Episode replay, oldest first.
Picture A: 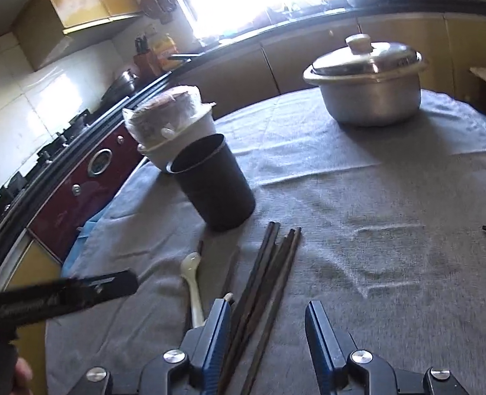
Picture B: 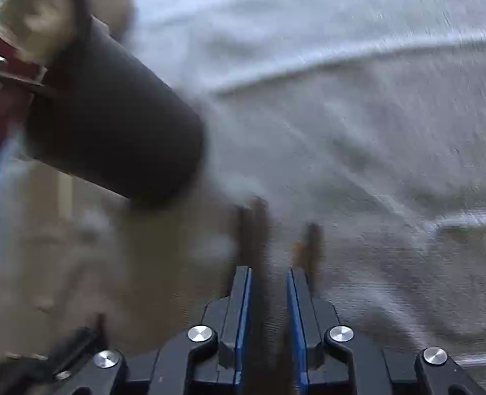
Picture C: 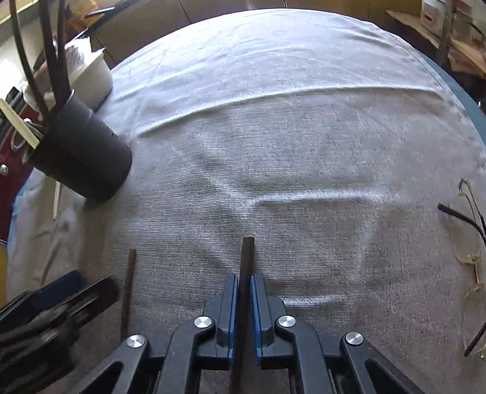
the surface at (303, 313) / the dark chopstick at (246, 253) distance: 52 millimetres
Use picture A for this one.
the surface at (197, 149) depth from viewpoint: 349 millimetres
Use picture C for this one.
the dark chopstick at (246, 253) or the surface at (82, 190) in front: the dark chopstick at (246, 253)
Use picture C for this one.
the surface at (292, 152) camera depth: 161 millimetres
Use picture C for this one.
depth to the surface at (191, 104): 222 millimetres
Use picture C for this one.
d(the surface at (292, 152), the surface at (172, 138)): 119 millimetres
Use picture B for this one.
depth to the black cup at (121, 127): 133 millimetres
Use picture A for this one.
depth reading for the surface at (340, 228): 267 millimetres
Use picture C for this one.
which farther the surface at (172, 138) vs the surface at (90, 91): the surface at (90, 91)
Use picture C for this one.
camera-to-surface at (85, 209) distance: 206 millimetres
